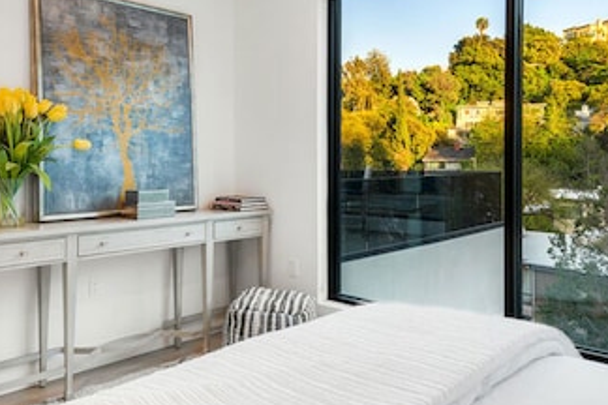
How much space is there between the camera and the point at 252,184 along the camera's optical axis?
4088mm

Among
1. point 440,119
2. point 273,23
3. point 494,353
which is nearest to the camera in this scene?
point 494,353

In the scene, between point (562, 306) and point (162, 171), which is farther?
point (162, 171)

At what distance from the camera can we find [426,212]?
3.42m

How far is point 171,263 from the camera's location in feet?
12.7

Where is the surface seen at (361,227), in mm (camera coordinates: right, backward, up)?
(357, -3724, -153)

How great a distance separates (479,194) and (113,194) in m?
2.07

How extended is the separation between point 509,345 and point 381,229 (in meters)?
1.93

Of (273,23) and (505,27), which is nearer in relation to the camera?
(505,27)

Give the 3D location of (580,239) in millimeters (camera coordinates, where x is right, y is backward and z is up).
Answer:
(1284, -2788, -165)

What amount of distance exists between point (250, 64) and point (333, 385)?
3.00m

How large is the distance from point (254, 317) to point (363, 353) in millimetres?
1932

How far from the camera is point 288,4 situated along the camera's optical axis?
381 centimetres

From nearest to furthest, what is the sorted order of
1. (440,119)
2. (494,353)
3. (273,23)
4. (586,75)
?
(494,353)
(586,75)
(440,119)
(273,23)

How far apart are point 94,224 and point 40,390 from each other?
3.12ft

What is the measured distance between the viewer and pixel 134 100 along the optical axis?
140 inches

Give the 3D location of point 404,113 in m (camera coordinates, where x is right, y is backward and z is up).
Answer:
(0.59, -3.47, 0.53)

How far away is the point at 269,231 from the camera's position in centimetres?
398

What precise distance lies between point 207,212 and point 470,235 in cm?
161

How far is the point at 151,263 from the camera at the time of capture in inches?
148

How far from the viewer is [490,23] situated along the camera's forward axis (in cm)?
304

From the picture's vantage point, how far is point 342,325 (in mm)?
1887

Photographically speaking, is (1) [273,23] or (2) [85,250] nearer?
(2) [85,250]
